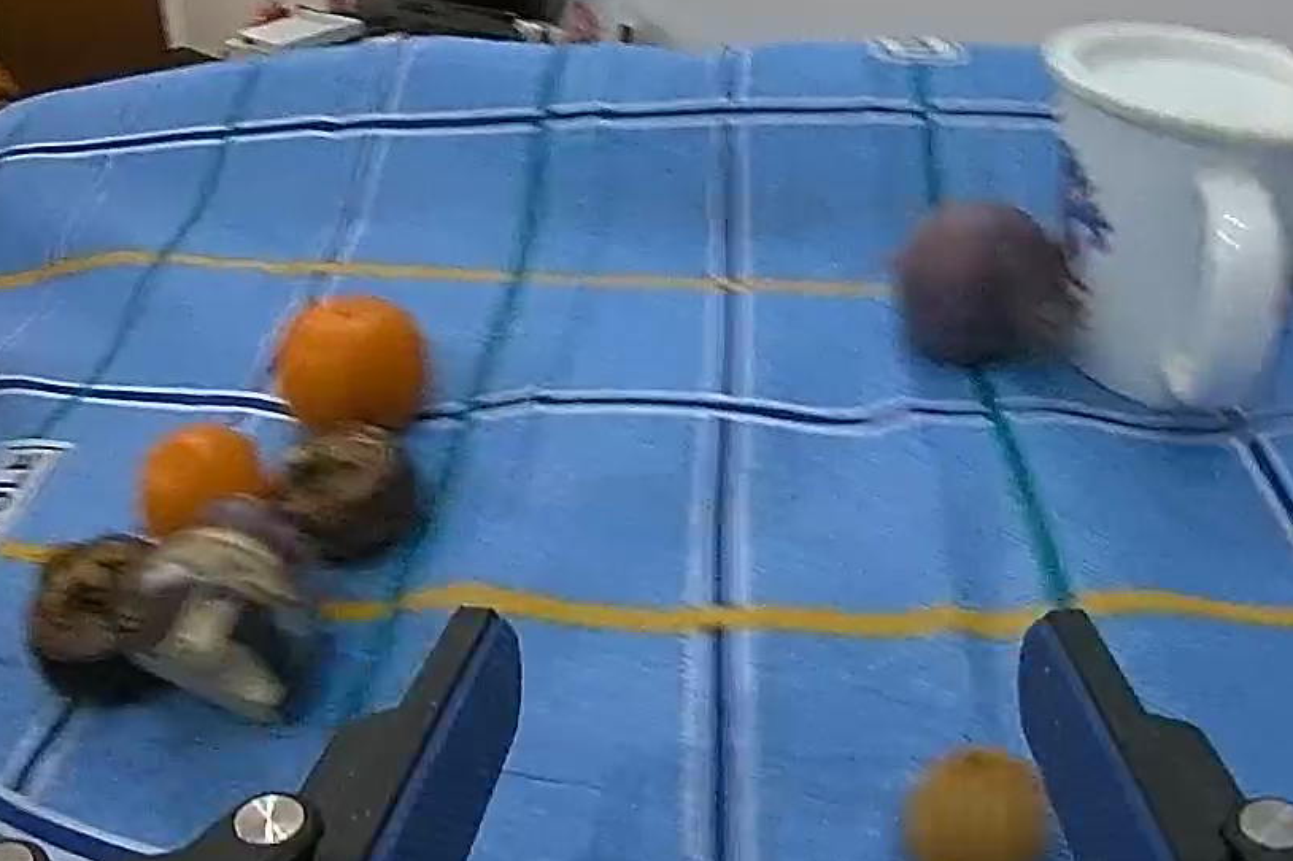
Tap the white mug on its left side, camera view. Does the white mug end up farther or closer, relative to the orange seen at (351,358)?
farther

Reading the objects left to right like words in a sentence, does the orange seen at (351,358) come after or before the purple fruit seen at (977,272)?
before

Suppose a caption reads 'the purple fruit seen at (977,272) appears on the right side of the white mug'. Is the caption in error?
yes

If paint floods the photo upward from the bottom, does the small yellow fruit seen at (977,823) stay clear of it longer than the white mug?
no

Suppose the image is rotated 180 degrees. Which of the small yellow fruit seen at (977,823) or the white mug would end up nearer the top edge?
the small yellow fruit

